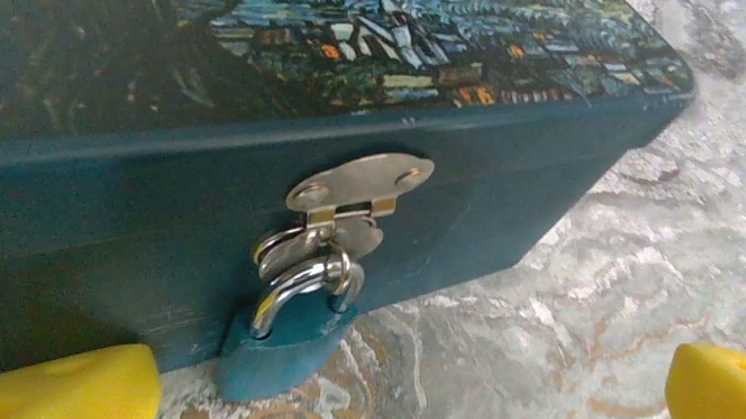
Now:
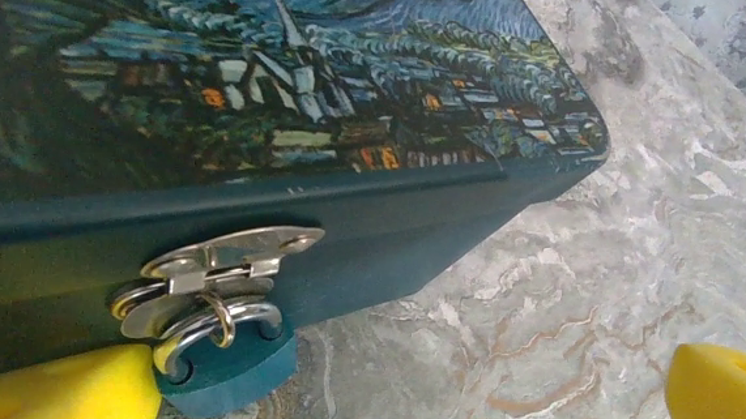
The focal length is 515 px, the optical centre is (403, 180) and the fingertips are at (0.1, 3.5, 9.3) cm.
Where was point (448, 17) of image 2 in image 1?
out of view
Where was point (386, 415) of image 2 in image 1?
[479, 412]
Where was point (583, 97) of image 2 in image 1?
[663, 45]
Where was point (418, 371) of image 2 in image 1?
[511, 369]
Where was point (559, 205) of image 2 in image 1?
[659, 203]
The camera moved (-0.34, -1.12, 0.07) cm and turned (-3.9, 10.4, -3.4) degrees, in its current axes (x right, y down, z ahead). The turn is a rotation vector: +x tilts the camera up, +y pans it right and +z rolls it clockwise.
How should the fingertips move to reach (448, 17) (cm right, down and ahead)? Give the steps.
Same point in image 1: out of view, so can't triangulate
Estimated depth ≈ 10.4 cm
Right of the camera = (x − centre x) × depth ÷ focal length = (448 − 403) × 10.4 ÷ 515 = 0.9 cm
Down from the camera = (y − centre y) × depth ÷ focal length = (17 − 180) × 10.4 ÷ 515 = -3.3 cm
Offset = (right, down, depth) − fingertips = (0.9, -3.3, 10.4) − (0.1, 3.5, 9.3) = (0.8, -6.8, 1.1) cm
Between the fingers? no
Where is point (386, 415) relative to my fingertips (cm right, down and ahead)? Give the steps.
Same point in image 1: (479, 412)
Lens distortion: small
With the camera's turn undone = (479, 412) rotated by (3.9, -10.4, 3.4) degrees = (372, 371)
Disparity in y = 371 − 415 = -44 px
Pixels from centre = 371 − 180 = 191 px
Depth = (focal length × move down − pixels from centre × move ahead) ÷ disparity = (515 × (-1.12) − 191 × 0.07) ÷ (-44) = (-576.8 − 13.37) ÷ (-44) = -590.17 ÷ (-44) = 13.4 cm
Right of the camera = (x − centre x) × depth ÷ focal length = (386 − 403) × 13.4 ÷ 515 = -0.4 cm
Down from the camera = (y − centre y) × depth ÷ focal length = (415 − 180) × 13.4 ÷ 515 = 6.1 cm
Offset = (right, down, depth) − fingertips = (-0.4, 6.1, 13.4) − (0.1, 3.5, 9.3) = (-0.5, 2.6, 4.1) cm
Between the fingers? no
